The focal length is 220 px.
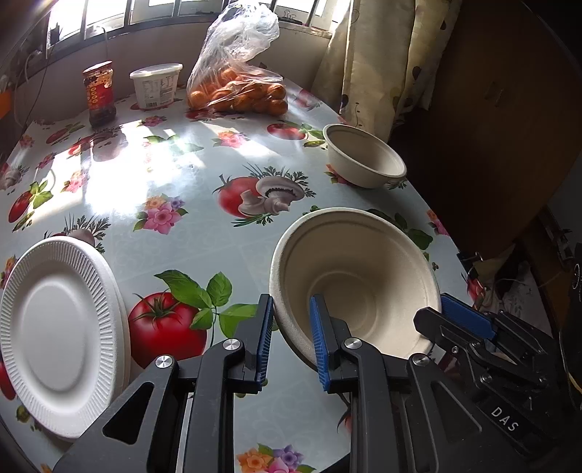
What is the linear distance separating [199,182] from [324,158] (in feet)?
0.637

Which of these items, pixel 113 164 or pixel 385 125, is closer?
pixel 113 164

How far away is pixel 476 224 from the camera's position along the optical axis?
0.684m

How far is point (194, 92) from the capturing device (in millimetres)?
331

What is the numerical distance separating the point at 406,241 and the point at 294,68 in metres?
0.722

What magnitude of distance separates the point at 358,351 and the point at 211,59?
0.485 meters

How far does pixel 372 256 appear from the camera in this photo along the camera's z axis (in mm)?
182

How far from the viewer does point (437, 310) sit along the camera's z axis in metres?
0.135

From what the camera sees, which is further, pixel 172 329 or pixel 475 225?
pixel 475 225

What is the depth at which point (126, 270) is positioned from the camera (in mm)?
160

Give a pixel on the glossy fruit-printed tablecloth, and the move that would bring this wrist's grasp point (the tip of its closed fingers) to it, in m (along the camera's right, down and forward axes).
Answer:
(120, 171), offset (-0.225, -0.131, 0.093)

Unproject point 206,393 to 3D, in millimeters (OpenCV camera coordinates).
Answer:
(-25, 45, 53)

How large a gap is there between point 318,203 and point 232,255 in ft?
0.407

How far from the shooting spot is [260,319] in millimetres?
98

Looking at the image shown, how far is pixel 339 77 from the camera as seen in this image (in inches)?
22.53

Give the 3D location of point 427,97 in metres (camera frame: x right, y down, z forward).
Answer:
(0.595, -0.632, 0.670)

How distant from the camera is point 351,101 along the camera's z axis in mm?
486

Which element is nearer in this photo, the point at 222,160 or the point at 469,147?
the point at 222,160
